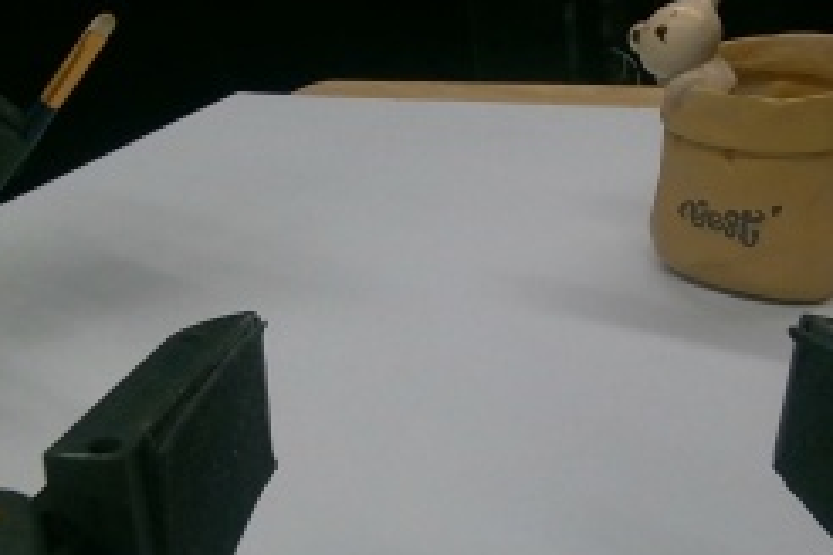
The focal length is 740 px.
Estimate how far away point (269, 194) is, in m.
0.460
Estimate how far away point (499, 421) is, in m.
0.246
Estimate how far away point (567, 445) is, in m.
0.231
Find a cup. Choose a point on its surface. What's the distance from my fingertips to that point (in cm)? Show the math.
Where the fingertips would meet: pixel (524, 384), depth ≈ 11.2 cm
Cup: pixel (766, 174), depth ≈ 24.0 cm
Forward = object depth - fingertip depth = 24.0 - 11.2 = 12.8 cm
Right of the fingertips ≈ 9.0 cm
Down from the fingertips ≈ -6.1 cm
Total distance = sqrt(forward^2 + right^2 + down^2) = sqrt(12.8^2 + 9.0^2 + (-6.1)^2) = 16.8 cm
